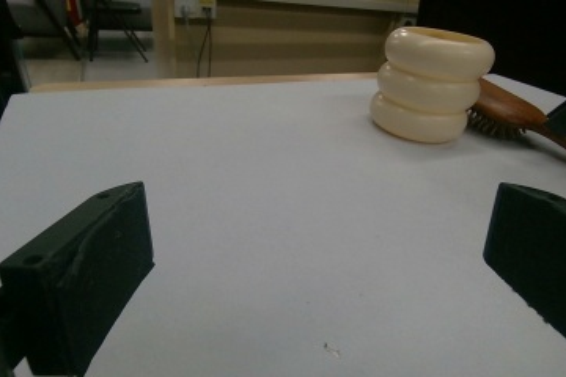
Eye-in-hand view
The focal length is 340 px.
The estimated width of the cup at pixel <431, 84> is 100 mm.
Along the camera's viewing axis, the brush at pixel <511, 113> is 365 mm out.
